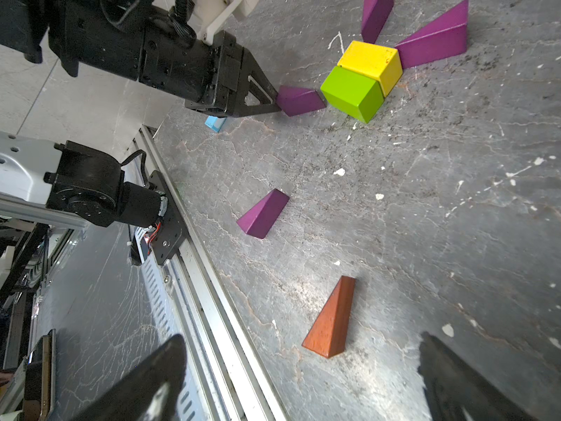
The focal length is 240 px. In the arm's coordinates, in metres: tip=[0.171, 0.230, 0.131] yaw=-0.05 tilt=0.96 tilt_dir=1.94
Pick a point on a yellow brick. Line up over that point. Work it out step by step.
Yellow brick: at (372, 60)
Going straight down, the gripper lands at: (383, 329)
Gap right in the image ≈ 0.023 m, ignoring height (the point only appears left of the landing spot because of the viewpoint)
Gap up in the image ≈ 0.231 m
Image right, in the arm's axes = (cos(yaw), sin(yaw)) = (cos(-0.05), sin(-0.05)) = (0.999, -0.050)
Image up, in the arm's axes = (-sin(yaw), cos(yaw)) = (0.050, 0.999)
Move = gap right · image right + gap up · image up = 0.023 · (0.999, -0.050) + 0.231 · (0.050, 0.999) = (0.035, 0.230) m
Target = tip + move = (0.171, 0.230) + (0.035, 0.230) = (0.206, 0.460) m
Length of the move = √(0.035² + 0.230²) = 0.233 m
Lined up before moving (within 0.02 m)? 0.233 ≥ 0.02, so no
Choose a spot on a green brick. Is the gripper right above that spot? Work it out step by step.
Green brick: at (353, 92)
Going straight down, the gripper lands at: (383, 329)
Gap right in the image ≈ 0.001 m
Gap up in the image ≈ 0.204 m
Image right, in the arm's axes = (cos(yaw), sin(yaw)) = (cos(-0.05), sin(-0.05)) = (0.999, -0.050)
Image up, in the arm's axes = (-sin(yaw), cos(yaw)) = (0.050, 0.999)
Move = gap right · image right + gap up · image up = 0.001 · (0.999, -0.050) + 0.204 · (0.050, 0.999) = (0.011, 0.204) m
Target = tip + move = (0.171, 0.230) + (0.011, 0.204) = (0.182, 0.434) m
Length of the move = √(0.011² + 0.204²) = 0.204 m
Lined up (within 0.02 m)? 0.204 ≥ 0.02, so no
